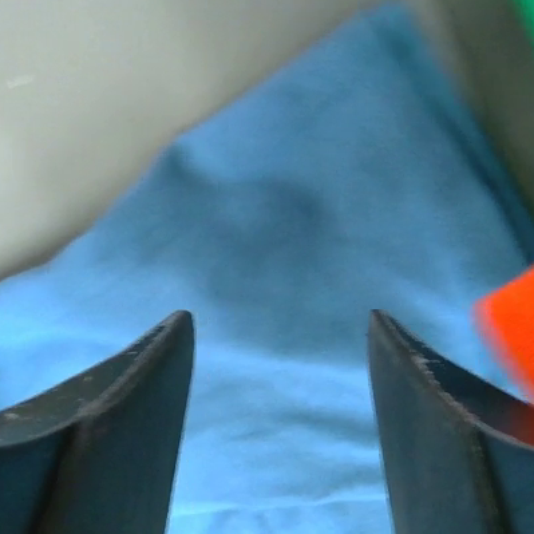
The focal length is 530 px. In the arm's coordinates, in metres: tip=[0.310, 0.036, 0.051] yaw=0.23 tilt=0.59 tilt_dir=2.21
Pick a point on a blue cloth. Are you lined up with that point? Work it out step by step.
Blue cloth: pixel (344, 192)
Where the gripper would land: (308, 272)
Offset right in the picture ≈ 0.011 m
Offset up in the picture ≈ 0.030 m
Picture right, in the arm's axes = (cos(yaw), sin(yaw)) = (cos(0.23), sin(0.23)) = (0.974, 0.228)
Picture up, in the arm's axes = (-sin(yaw), cos(yaw)) = (-0.228, 0.974)
Move = offset right × picture right + offset up × picture up = 0.011 × (0.974, 0.228) + 0.030 × (-0.228, 0.974) = (0.004, 0.032) m
Target = tip + move = (0.310, 0.036) + (0.004, 0.032) = (0.314, 0.068) m
Length of the move = √(0.004² + 0.032²) = 0.032 m
Lined up (within 0.02 m)? 0.032 ≥ 0.02, so no
